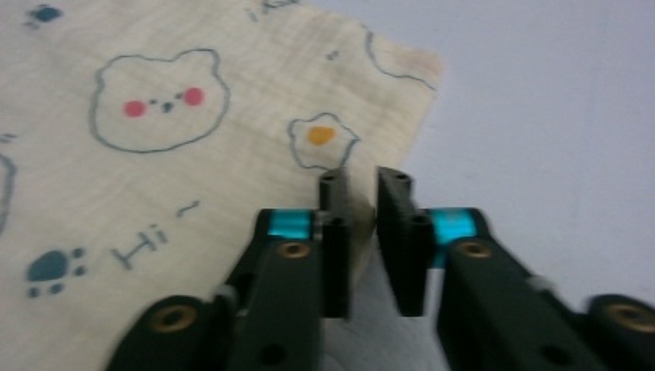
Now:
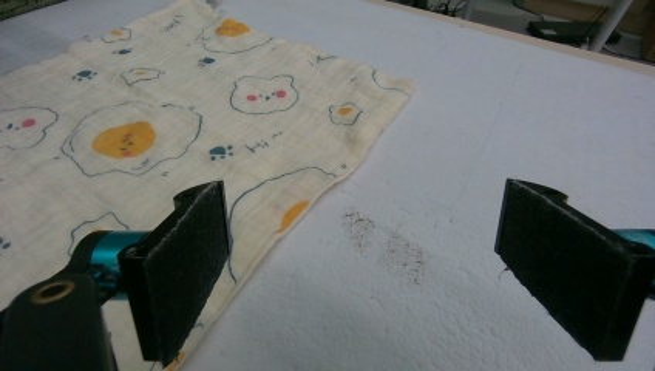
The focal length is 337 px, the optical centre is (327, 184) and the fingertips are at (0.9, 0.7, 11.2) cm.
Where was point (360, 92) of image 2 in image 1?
[346, 87]
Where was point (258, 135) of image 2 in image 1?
[146, 212]
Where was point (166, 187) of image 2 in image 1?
out of view
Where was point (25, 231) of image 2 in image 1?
out of view
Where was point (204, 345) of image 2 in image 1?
out of view
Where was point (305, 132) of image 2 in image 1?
[246, 197]
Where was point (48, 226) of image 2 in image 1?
out of view
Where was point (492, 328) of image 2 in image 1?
out of view
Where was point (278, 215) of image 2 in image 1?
out of view
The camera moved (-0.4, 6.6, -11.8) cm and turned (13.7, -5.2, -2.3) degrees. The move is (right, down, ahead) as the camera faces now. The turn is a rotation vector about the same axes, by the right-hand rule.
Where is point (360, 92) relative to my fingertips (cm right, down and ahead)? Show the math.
Same point in image 1: (346, 87)
Lens distortion: small
Corrected for the turn = (346, 87) rotated by (-13.7, 5.2, 2.3) degrees = (378, 171)
Parallax in y = 171 - 92 = 79 px
Pixels from centre = 171 - 184 = -13 px
Depth = (focal length · move down - pixels from centre · move ahead) / parallax = (337 · 6.6 - (-13) · (-11.8)) / 79 = (2224.2 - 153.4) / 79 = 2070.8 / 79 = 26.2 cm
Right of the camera = (x - centre x) · depth / focal length = (360 - 327) · 26.2 / 337 = 2.6 cm
Down from the camera = (y - centre y) · depth / focal length = (92 - 184) · 26.2 / 337 = -7.2 cm
From the fingertips = (right, down, depth) - fingertips = (2.6, -7.2, 26.2) - (0.9, 0.7, 11.2) = (1.7, -7.9, 15.0) cm
Between the fingers? no
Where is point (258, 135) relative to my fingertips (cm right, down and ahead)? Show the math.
Same point in image 1: (146, 212)
Lens distortion: small
Corrected for the turn = (146, 212) rotated by (-13.7, 5.2, 2.3) degrees = (174, 286)
Parallax in y = 286 - 135 = 151 px
Pixels from centre = 286 - 184 = 102 px
Depth = (focal length · move down - pixels from centre · move ahead) / parallax = (337 · 6.6 - 102 · (-11.8)) / 151 = (2224.2 - (-1203.6)) / 151 = 3427.8 / 151 = 22.7 cm
Right of the camera = (x - centre x) · depth / focal length = (258 - 327) · 22.7 / 337 = -4.6 cm
Down from the camera = (y - centre y) · depth / focal length = (135 - 184) · 22.7 / 337 = -3.3 cm
From the fingertips = (right, down, depth) - fingertips = (-4.6, -3.3, 22.7) - (0.9, 0.7, 11.2) = (-5.5, -4.0, 11.5) cm
Between the fingers? no
